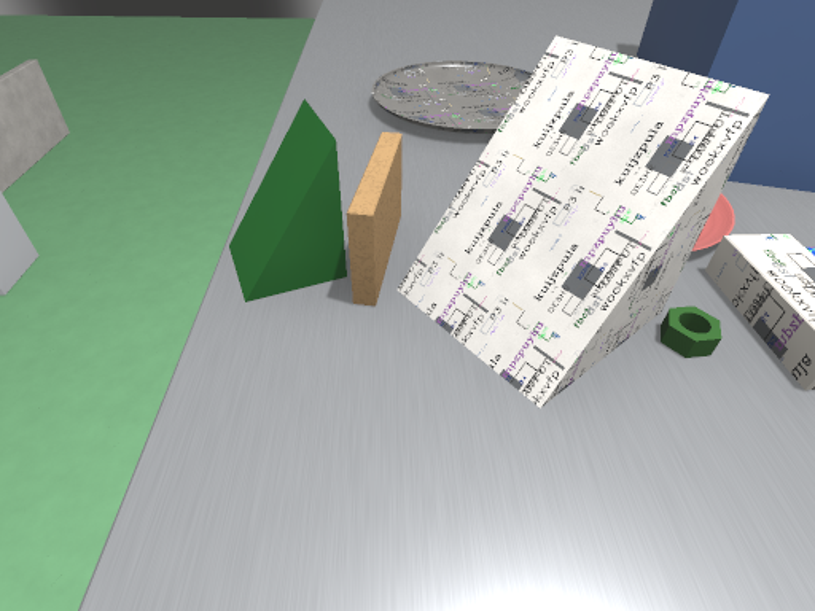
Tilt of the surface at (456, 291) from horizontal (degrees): 49
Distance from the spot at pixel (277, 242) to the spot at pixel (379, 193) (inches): 2.5
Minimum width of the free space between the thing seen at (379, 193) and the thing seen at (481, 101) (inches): 5.3
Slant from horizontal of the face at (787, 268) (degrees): 0
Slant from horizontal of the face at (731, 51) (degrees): 90
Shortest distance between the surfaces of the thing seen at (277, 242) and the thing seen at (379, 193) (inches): 0.4
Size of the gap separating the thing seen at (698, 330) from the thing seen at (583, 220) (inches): 0.2
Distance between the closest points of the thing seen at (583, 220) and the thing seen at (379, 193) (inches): 0.4
